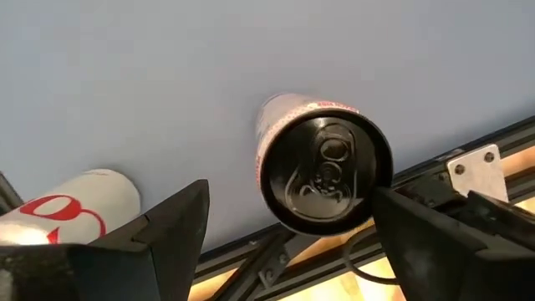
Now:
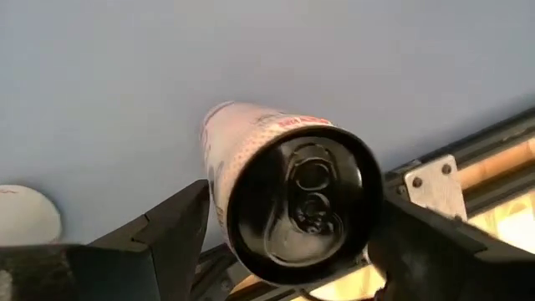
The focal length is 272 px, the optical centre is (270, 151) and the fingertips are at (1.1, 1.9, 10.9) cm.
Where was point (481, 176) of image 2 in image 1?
[523, 165]
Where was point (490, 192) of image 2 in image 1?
[532, 180]
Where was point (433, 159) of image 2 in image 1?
[476, 147]
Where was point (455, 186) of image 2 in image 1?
[497, 174]
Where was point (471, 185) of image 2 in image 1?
[514, 173]
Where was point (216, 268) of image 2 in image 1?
[273, 244]
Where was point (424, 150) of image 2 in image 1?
[466, 140]
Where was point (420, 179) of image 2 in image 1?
[462, 166]
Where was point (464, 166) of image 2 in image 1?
[507, 155]
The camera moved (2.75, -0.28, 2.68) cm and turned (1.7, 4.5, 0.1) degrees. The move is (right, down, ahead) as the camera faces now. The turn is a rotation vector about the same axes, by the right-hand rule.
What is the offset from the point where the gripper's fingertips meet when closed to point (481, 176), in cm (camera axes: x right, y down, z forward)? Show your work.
In image 1: (523, 165)
Lens distortion: small
Corrected for the turn = (523, 165) rotated by (-1.7, -4.5, -0.1) degrees = (486, 172)
Shift in x = 486 − 481 = 5 px, too small to triangulate
Estimated depth ≈ 25.3 cm
Right of the camera ≈ 19.9 cm
Down from the camera ≈ 2.4 cm
Offset = (right, down, depth) − fingertips = (19.9, 2.4, 25.3) − (1.1, 1.9, 10.9) = (18.8, 0.5, 14.4) cm
Would the fingertips close on that exact spot? no
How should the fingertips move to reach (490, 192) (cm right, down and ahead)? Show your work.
In image 1: (532, 180)
Lens distortion: small
Corrected for the turn = (532, 180) rotated by (-1.7, -4.5, -0.1) degrees = (494, 186)
Shift in y = 186 − 192 = -6 px, too small to triangulate
Estimated depth ≈ 24.5 cm
Right of the camera ≈ 20.1 cm
Down from the camera ≈ 3.7 cm
Offset = (right, down, depth) − fingertips = (20.1, 3.7, 24.5) − (1.1, 1.9, 10.9) = (19.0, 1.8, 13.6) cm
Would the fingertips close on that exact spot? no
